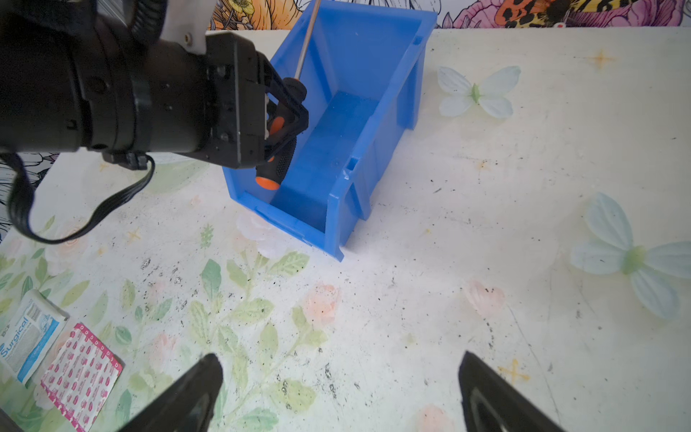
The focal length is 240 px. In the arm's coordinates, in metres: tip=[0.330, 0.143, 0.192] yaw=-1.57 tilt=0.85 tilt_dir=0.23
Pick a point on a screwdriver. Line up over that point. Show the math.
Screwdriver: pixel (272, 171)
Where the gripper would land: (378, 335)
Error right in the picture ≈ -0.076 m
Error up in the picture ≈ 0.131 m
Picture right, in the arm's axes = (cos(yaw), sin(yaw)) = (cos(-1.57), sin(-1.57)) = (0.001, -1.000)
Picture up, in the arm's axes = (-sin(yaw), cos(yaw)) = (1.000, 0.001)
Move = error right × picture right + error up × picture up = -0.076 × (0.001, -1.000) + 0.131 × (1.000, 0.001) = (0.131, 0.076) m
Goal = tip + move = (0.330, 0.143) + (0.131, 0.076) = (0.461, 0.219) m
Distance to move = √(0.131² + 0.076²) = 0.151 m
Lined up before moving (within 0.02 m)? 0.151 ≥ 0.02, so no
